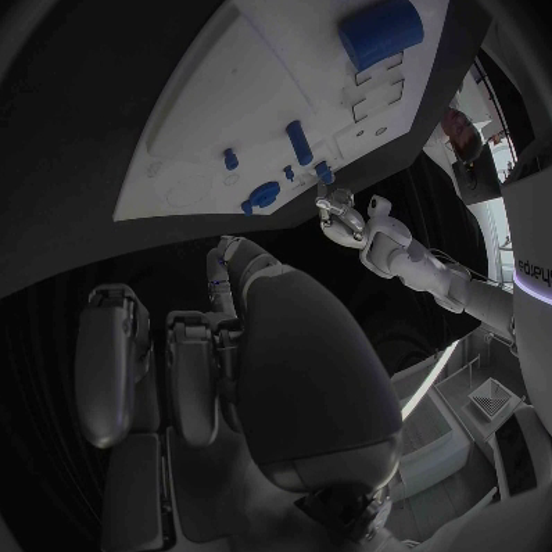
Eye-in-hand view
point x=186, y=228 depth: 32.6 cm
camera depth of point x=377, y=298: 110.5 cm
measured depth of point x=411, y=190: 118.2 cm
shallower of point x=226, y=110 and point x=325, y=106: point x=226, y=110
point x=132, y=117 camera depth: 9.5 cm
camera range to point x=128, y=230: 21.7 cm
